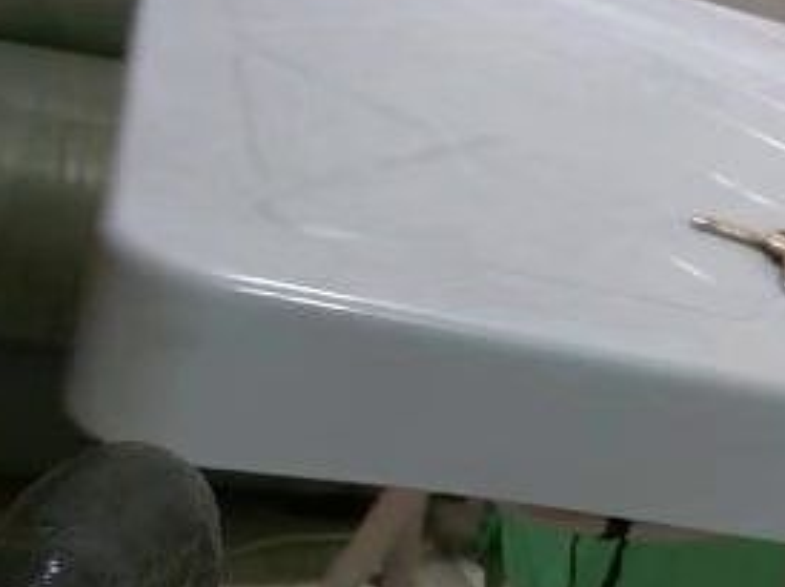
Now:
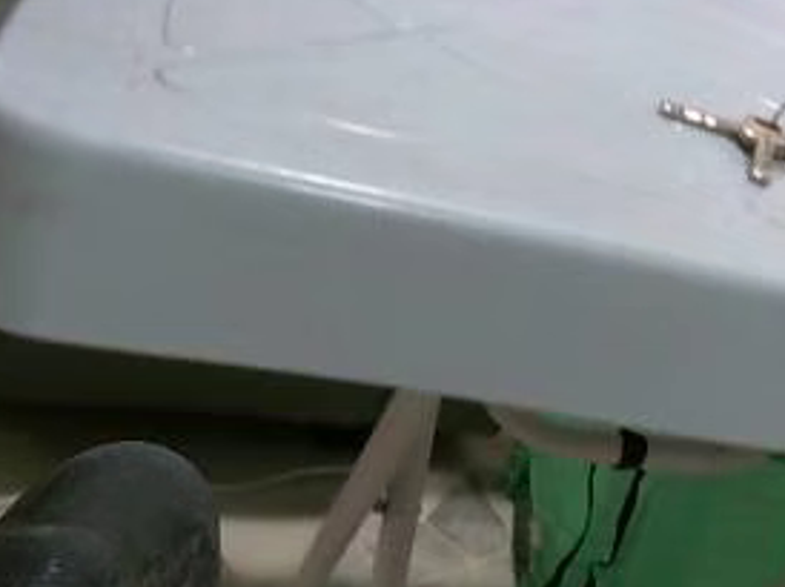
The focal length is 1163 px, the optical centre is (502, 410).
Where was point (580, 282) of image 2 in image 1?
[658, 399]
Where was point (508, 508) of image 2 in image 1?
[479, 573]
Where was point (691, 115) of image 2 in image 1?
[723, 228]
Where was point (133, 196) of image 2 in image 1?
[259, 328]
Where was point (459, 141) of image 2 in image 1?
[531, 263]
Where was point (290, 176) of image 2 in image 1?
[401, 307]
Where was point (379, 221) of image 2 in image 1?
[481, 348]
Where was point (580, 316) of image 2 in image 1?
[657, 430]
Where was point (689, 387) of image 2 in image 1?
[752, 492]
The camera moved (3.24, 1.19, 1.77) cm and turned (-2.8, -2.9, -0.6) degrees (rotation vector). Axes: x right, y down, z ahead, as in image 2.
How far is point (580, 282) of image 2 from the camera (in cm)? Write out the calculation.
Same point in image 1: (658, 399)
Lens distortion: small
Without the rotation = (658, 399) rotated by (2.8, 2.9, 0.6) degrees = (719, 344)
Shift in x = 719 - 580 = 139 px
Pixels from centre = 719 - 502 = 217 px
Depth = (focal length × move right - pixels from centre × move ahead) / shift = (1163 × 3.24 - 217 × 1.77) / 139 = (3768.12 - 384.09) / 139 = 3384.03 / 139 = 24.3 cm
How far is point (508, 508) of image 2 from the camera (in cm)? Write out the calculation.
Same point in image 1: (479, 573)
Lens distortion: small
Without the rotation = (479, 573) rotated by (2.8, 2.9, 0.6) degrees = (536, 515)
Shift in x = 536 - 508 = 28 px
Pixels from centre = 536 - 502 = 34 px
Depth = (focal length × move right - pixels from centre × move ahead) / shift = (1163 × 3.24 - 34 × 1.77) / 28 = (3768.12 - 60.18) / 28 = 3707.94 / 28 = 132.4 cm
